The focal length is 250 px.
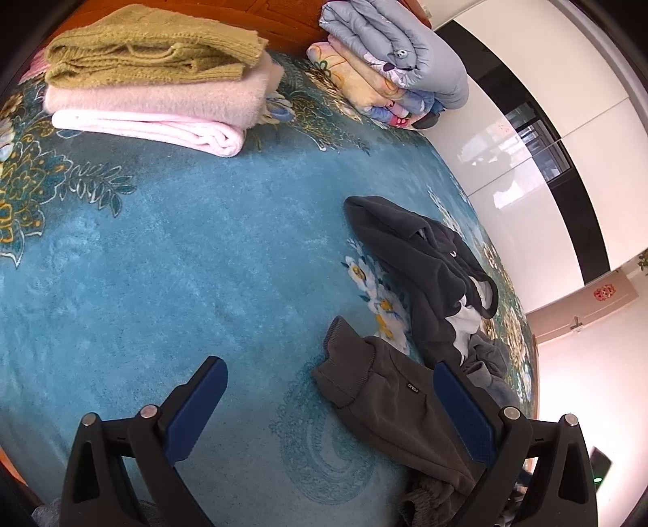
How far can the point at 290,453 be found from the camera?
0.19m

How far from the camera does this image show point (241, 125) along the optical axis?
0.753 feet

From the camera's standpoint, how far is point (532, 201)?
1.11 m

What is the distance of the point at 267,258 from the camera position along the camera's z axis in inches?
10.16

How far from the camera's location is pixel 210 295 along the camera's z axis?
0.668ft

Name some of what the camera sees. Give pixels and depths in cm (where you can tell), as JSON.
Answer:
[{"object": "blue floral bedspread", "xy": [161, 259], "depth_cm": 18.3}, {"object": "wooden headboard", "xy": [263, 20]}, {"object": "dark grey garment", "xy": [421, 259], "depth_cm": 32.8}, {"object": "brown-grey sweatshirt", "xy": [388, 401]}]

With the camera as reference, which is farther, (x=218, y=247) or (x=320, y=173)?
(x=320, y=173)

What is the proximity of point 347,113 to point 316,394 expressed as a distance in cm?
71.0

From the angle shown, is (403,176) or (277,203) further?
(403,176)

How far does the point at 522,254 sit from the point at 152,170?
1854 mm

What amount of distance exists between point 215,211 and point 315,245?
5.12 inches

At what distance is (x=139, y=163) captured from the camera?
19.3 cm

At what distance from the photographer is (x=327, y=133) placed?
1.530ft

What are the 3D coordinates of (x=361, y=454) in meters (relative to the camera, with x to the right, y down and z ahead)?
(0.038, 0.187, 0.227)

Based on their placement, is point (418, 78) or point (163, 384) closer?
point (163, 384)

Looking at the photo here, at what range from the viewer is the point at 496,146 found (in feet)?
3.54

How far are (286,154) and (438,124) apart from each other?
1.39 metres

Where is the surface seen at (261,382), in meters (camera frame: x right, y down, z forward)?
(-0.057, 0.086, 0.202)
